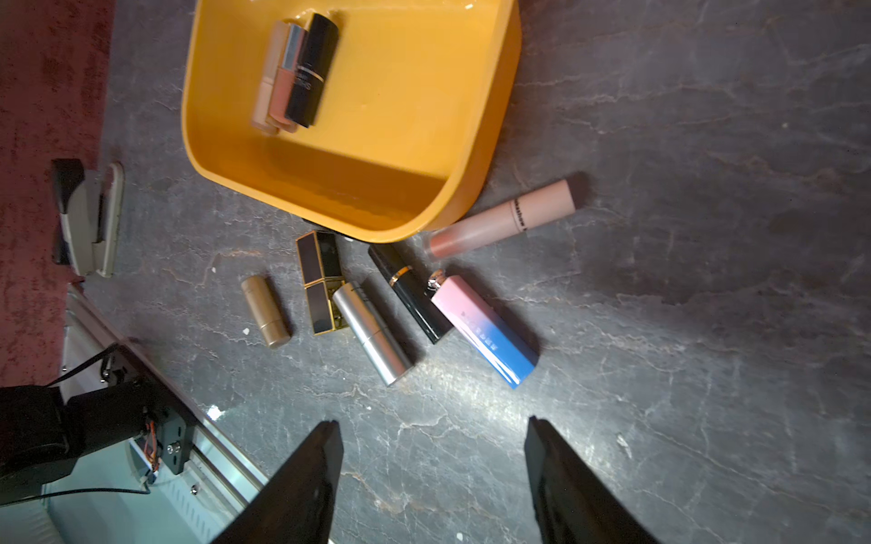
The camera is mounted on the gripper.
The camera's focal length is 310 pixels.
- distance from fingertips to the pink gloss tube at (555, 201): 13 centimetres
